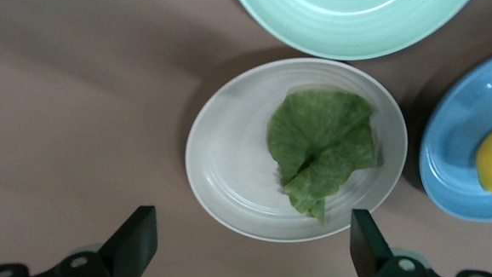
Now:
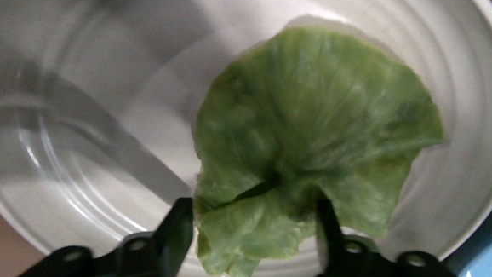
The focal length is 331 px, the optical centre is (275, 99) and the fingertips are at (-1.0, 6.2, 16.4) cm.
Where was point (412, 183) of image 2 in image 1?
[376, 133]
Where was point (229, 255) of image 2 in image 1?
[306, 200]
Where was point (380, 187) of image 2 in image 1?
[357, 142]
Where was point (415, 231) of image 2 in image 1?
[390, 154]
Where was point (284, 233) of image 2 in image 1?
[326, 180]
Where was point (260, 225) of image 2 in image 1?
[312, 179]
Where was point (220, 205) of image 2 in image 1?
[292, 178]
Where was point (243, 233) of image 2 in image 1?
[307, 185]
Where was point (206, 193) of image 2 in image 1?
[284, 175]
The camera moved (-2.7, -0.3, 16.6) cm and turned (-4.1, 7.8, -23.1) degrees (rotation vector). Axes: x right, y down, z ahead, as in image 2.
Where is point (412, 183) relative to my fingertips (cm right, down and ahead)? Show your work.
In image 1: (376, 133)
Lens distortion: small
Without the rotation = (376, 133) rotated by (4.1, -7.8, 23.1) degrees = (313, 136)
Parallax in x = 313 - 412 = -99 px
Pixels from centre = 313 - 275 = 38 px
Depth = (focal length * move right - pixels from centre * move ahead) / parallax = (331 * (-2.7) - 38 * 16.6) / (-99) = (-893.7 - 630.8) / (-99) = -1524.5 / (-99) = 15.4 cm
Right of the camera = (x - centre x) * depth / focal length = (412 - 275) * 15.4 / 331 = 6.4 cm
Down from the camera = (y - centre y) * depth / focal length = (183 - 99) * 15.4 / 331 = 3.9 cm
From the fingertips = (right, down, depth) - fingertips = (6.4, 3.9, 15.4) - (-1.0, 6.2, 16.4) = (7.4, -2.3, -1.0) cm
Between the fingers? no
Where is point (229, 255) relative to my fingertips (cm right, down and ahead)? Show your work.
In image 1: (306, 200)
Lens distortion: small
Without the rotation = (306, 200) rotated by (4.1, -7.8, 23.1) degrees = (225, 171)
Parallax in y = 171 - 255 = -84 px
Pixels from centre = 171 - 99 = 72 px
Depth = (focal length * move down - pixels from centre * move ahead) / parallax = (331 * (-0.3) - 72 * 16.6) / (-84) = (-99.3 - 1195.2) / (-84) = -1294.5 / (-84) = 15.4 cm
Right of the camera = (x - centre x) * depth / focal length = (229 - 275) * 15.4 / 331 = -2.1 cm
Down from the camera = (y - centre y) * depth / focal length = (255 - 99) * 15.4 / 331 = 7.3 cm
From the fingertips = (right, down, depth) - fingertips = (-2.1, 7.3, 15.4) - (-1.0, 6.2, 16.4) = (-1.1, 1.1, -1.0) cm
Between the fingers? yes
